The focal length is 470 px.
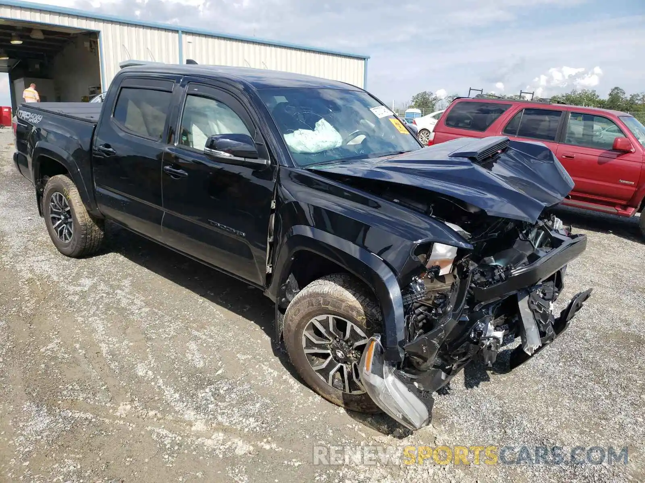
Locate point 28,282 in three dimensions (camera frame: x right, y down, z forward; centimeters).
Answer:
(-272, 38, 439)

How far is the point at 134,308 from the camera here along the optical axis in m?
4.00

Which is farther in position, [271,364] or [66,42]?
[66,42]

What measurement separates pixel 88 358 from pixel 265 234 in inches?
60.1

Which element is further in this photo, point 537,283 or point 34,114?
point 34,114

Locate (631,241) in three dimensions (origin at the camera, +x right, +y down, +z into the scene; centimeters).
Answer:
(437, 0, 670)

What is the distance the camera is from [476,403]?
2.96 metres

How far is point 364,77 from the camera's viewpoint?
69.1 ft

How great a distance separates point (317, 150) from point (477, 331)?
157cm

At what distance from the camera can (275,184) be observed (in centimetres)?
298

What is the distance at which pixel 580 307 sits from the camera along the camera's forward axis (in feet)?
9.59

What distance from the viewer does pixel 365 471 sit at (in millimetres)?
2416

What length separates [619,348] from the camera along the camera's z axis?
371cm

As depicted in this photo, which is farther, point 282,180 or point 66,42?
point 66,42

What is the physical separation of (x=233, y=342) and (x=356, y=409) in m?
1.19

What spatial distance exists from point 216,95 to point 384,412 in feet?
7.95

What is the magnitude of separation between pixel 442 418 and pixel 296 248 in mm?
1333

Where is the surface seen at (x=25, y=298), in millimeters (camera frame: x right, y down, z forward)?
(-2569, 490, 4098)

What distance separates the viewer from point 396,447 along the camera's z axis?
8.48 feet

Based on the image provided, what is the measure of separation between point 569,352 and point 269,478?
8.21 feet

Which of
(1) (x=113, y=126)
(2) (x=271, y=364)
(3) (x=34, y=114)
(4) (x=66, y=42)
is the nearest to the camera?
(2) (x=271, y=364)

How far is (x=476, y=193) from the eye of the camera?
247 cm

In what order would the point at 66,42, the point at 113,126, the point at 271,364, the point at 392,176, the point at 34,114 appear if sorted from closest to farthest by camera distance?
the point at 392,176, the point at 271,364, the point at 113,126, the point at 34,114, the point at 66,42
